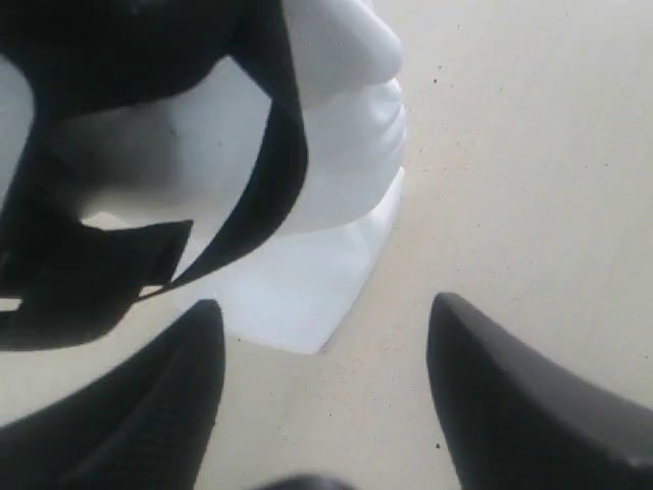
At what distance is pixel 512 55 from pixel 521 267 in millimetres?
187

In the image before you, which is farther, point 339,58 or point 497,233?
point 497,233

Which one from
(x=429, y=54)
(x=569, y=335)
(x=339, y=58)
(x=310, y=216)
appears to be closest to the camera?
(x=339, y=58)

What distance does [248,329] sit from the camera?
35.9cm

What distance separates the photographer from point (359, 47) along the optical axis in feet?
0.473

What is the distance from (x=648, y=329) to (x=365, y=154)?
0.243 m

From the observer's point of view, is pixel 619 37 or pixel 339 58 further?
pixel 619 37

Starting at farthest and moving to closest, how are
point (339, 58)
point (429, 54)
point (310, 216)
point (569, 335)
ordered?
point (429, 54), point (569, 335), point (310, 216), point (339, 58)

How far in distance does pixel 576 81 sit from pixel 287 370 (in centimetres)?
31.4

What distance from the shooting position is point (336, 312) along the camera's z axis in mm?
363

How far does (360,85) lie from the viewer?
0.513ft

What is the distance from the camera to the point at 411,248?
37.9 centimetres

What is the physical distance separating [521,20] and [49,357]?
49.5 cm

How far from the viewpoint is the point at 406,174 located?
0.406 metres

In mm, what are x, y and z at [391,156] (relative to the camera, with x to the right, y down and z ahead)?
(26, -26, 196)

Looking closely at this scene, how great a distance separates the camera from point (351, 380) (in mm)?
349

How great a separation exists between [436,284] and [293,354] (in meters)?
0.116

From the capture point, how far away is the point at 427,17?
0.469m

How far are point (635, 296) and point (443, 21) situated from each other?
0.926ft

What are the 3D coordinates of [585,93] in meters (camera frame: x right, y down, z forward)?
(0.200, -0.099, 0.390)

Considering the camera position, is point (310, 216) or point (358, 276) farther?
point (358, 276)

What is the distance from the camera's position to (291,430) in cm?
34.6

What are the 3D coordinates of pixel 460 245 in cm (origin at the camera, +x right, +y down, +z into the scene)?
(10.0, 1.7, 36.9)
